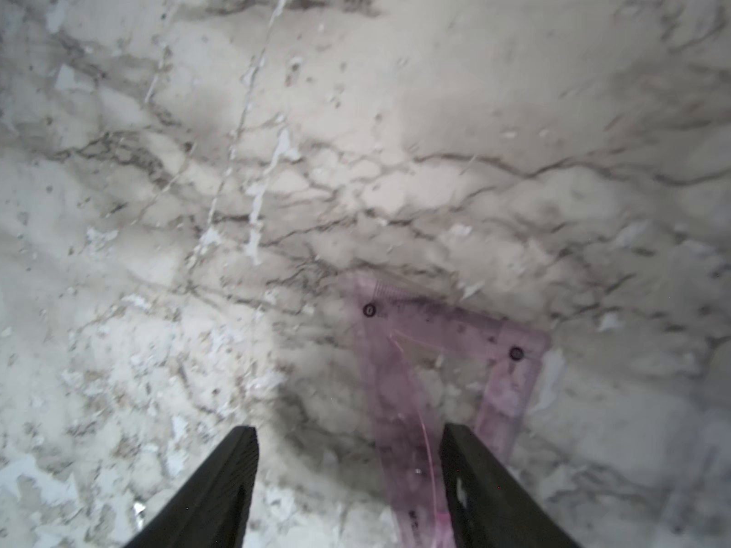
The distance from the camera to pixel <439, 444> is 10.2 cm.
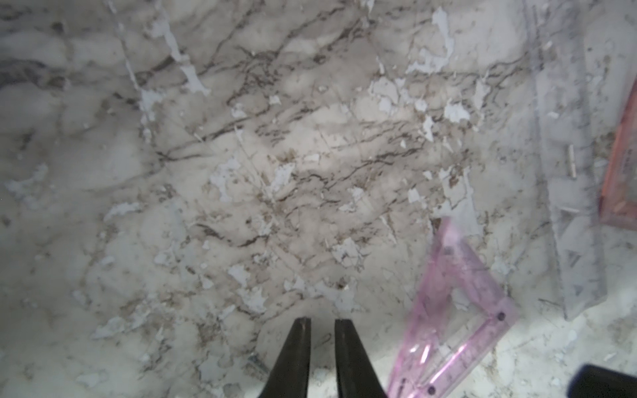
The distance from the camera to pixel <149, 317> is 8.5 cm.
